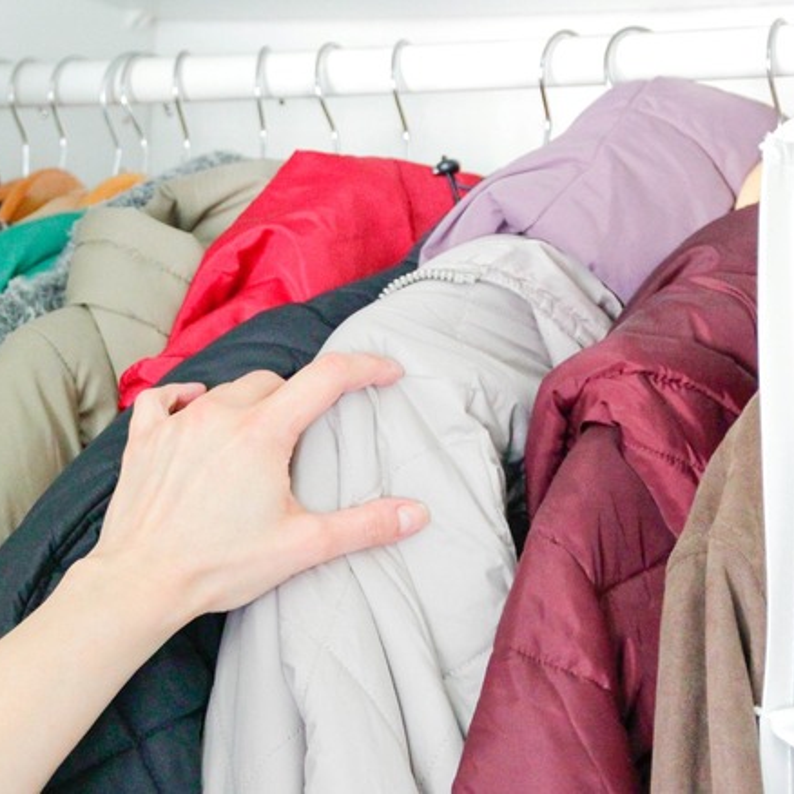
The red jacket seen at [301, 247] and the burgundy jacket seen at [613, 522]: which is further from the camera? The red jacket.
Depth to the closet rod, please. 5.8 feet.
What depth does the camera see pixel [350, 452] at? 4.7 feet.
